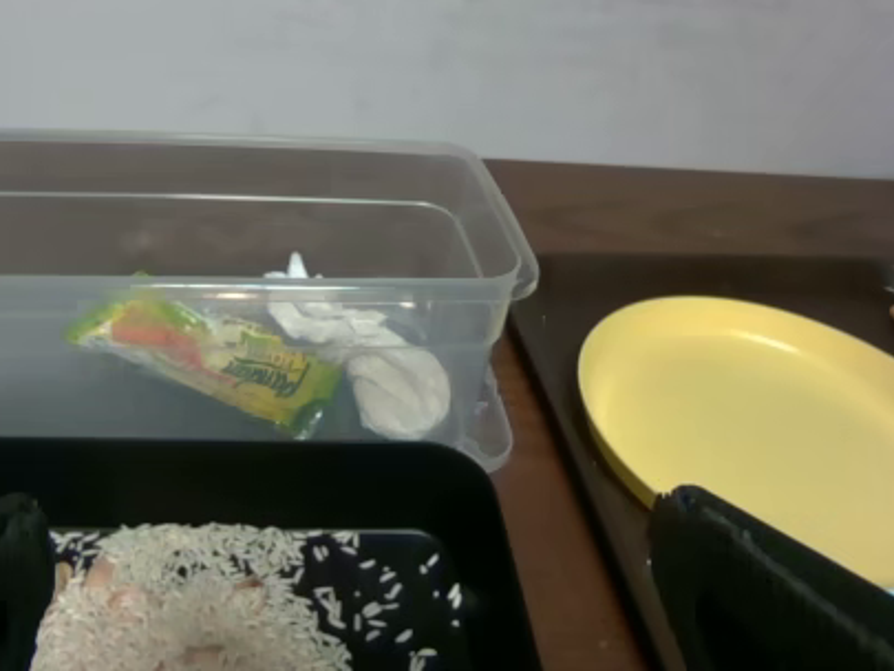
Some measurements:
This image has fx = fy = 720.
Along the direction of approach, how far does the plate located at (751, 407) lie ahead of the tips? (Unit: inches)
Around 8.7 in forward.
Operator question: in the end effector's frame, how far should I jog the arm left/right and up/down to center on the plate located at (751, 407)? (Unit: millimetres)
It's 202 mm right and 144 mm down.
